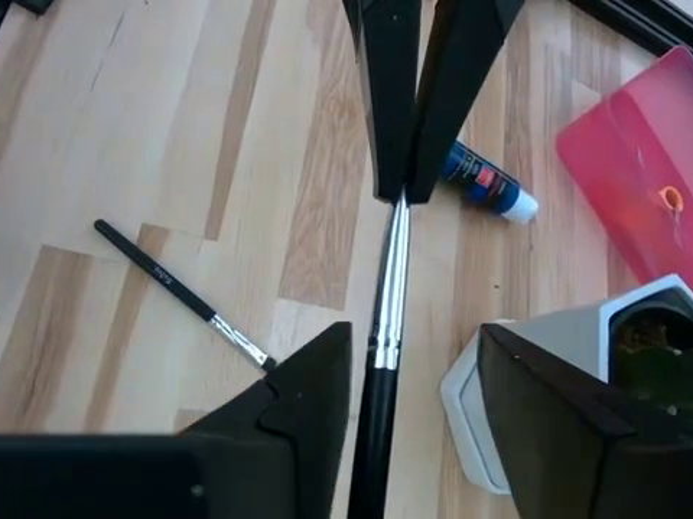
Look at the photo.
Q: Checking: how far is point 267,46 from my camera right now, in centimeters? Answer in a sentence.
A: From where the picture was taken, point 267,46 is about 34.8 cm away.
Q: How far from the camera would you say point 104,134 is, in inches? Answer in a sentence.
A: In camera coordinates, point 104,134 has a depth of 11.3 in.
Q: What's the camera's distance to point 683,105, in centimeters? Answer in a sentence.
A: The range from the camera to point 683,105 is 49.1 cm.
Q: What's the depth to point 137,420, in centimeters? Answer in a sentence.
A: The distance between the lens and point 137,420 is 25.7 cm.
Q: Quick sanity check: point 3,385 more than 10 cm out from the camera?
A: yes
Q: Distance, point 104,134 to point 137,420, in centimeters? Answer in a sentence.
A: Point 104,134 and point 137,420 are 16.7 cm apart.
